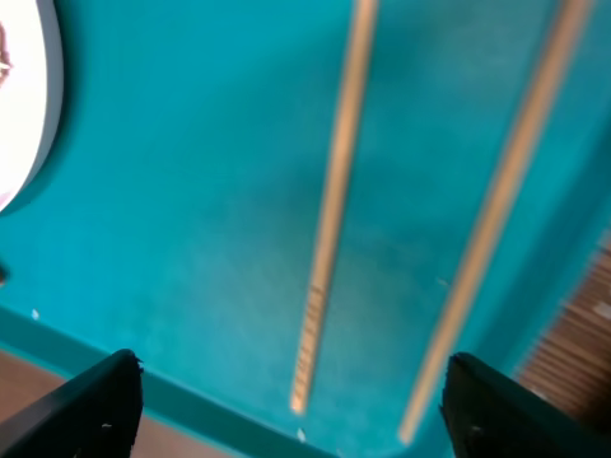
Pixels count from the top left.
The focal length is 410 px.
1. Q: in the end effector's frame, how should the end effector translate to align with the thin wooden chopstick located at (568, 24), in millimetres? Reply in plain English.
Move 91 mm right and 76 mm up.
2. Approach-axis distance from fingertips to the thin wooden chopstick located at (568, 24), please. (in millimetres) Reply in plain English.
80 mm or so.
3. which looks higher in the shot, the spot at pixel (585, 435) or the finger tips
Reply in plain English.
In the shot, the finger tips appear higher than the spot at pixel (585, 435).
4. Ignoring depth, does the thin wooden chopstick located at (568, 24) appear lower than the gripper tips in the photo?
No.
